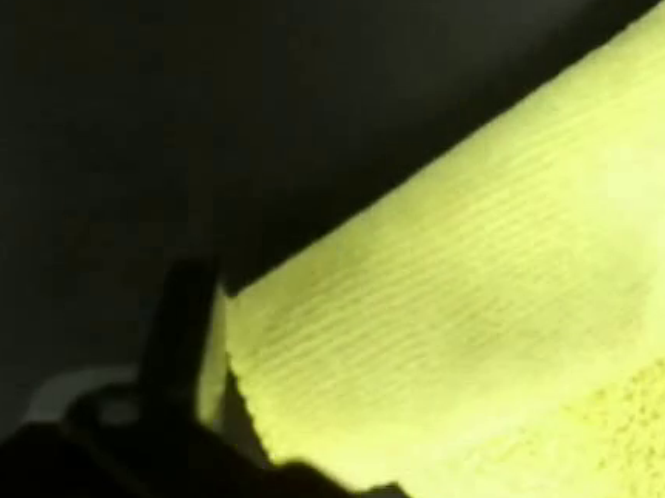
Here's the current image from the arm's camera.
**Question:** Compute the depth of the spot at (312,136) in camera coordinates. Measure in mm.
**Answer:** About 188 millimeters

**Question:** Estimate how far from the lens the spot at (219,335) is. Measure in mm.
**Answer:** About 144 millimeters

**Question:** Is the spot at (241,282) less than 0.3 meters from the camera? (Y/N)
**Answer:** Y

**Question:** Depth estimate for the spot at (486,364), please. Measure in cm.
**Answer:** About 18.5 centimeters

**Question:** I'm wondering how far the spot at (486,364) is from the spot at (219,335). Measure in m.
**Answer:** About 0.057 meters

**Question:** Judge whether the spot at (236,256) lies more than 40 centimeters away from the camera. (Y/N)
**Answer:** N

